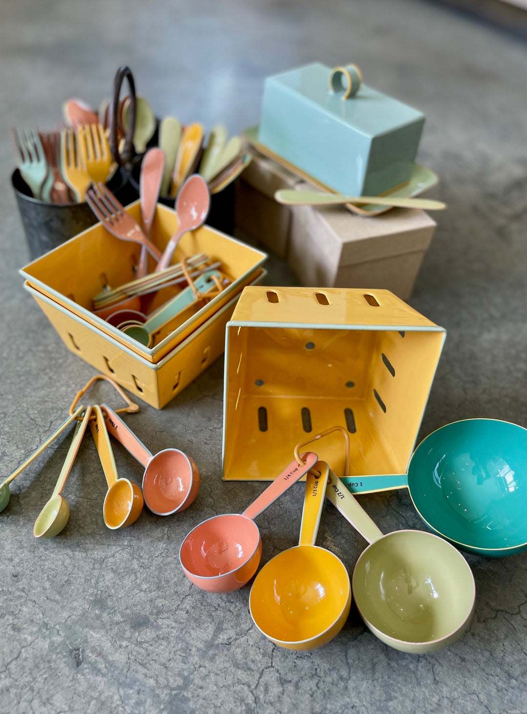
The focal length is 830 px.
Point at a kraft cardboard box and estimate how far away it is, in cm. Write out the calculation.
Location: (333, 235)
Opposite edges: (236, 201), (419, 266)
Size in the image = √((419 - 236)² + (266 - 201)²) = 194 px
True size ≈ 16.0 cm
Distance from the camera = focal length × true size / size in the image = 830 × 16.0 / 194 = 68.5 cm
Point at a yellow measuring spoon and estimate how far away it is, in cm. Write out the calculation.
Location: (303, 584)
Opposite edges: (293, 648), (323, 461)
Size in the image = √((323 - 293)² + (648 - 461)²) = 189 px
True size ≈ 11.7 cm
Distance from the camera = focal length × true size / size in the image = 830 × 11.7 / 189 = 51.4 cm
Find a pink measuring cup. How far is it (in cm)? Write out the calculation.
Location: (233, 539)
Opposite edges: (193, 583), (311, 452)
Size in the image = √((311 - 193)² + (583 - 452)²) = 176 px
True size ≈ 11.2 cm
Distance from the camera = focal length × true size / size in the image = 830 × 11.2 / 176 = 52.8 cm
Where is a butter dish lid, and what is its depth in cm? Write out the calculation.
Location: (351, 107)
Opposite edges: (273, 75), (421, 119)
Size in the image = √((421 - 273)² + (119 - 75)²) = 154 px
True size ≈ 12.6 cm
Distance from the camera = focal length × true size / size in the image = 830 × 12.6 / 154 = 67.9 cm
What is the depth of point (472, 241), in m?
0.810
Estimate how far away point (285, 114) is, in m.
0.696
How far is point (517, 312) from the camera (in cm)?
72.8
